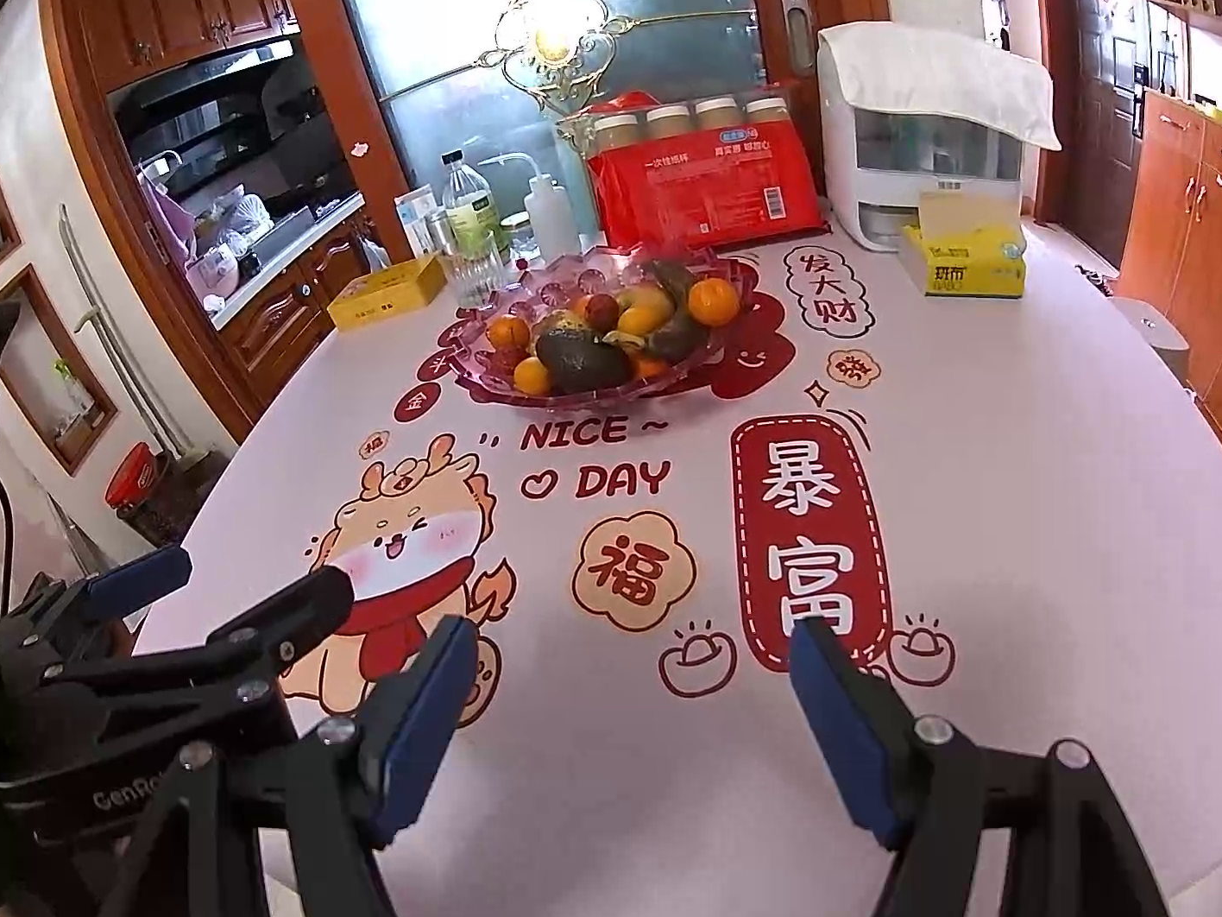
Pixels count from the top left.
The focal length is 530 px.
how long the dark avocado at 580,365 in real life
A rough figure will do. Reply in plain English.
I'd put the dark avocado at 580,365 at 3 in.
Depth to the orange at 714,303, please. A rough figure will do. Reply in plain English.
It's 16 in away.
